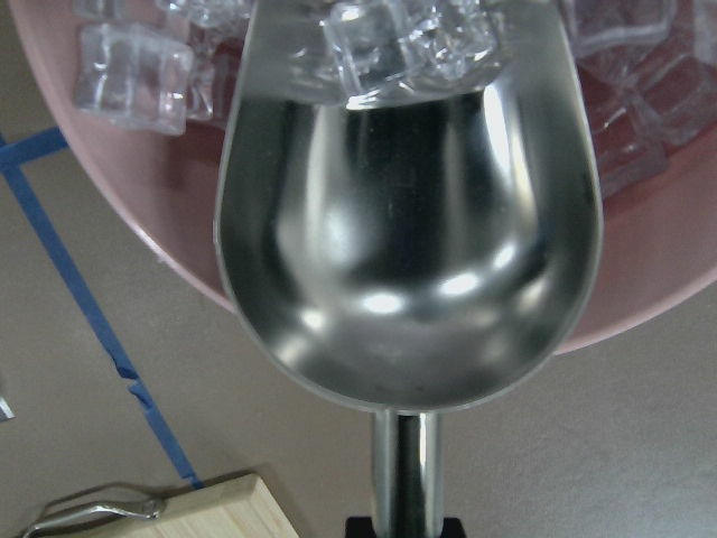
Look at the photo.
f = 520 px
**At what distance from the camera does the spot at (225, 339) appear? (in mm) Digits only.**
268

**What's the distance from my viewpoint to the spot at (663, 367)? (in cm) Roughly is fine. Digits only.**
26

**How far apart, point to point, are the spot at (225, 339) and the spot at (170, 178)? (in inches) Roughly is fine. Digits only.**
5

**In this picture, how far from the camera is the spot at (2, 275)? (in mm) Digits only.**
262

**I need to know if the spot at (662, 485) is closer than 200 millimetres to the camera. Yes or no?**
no

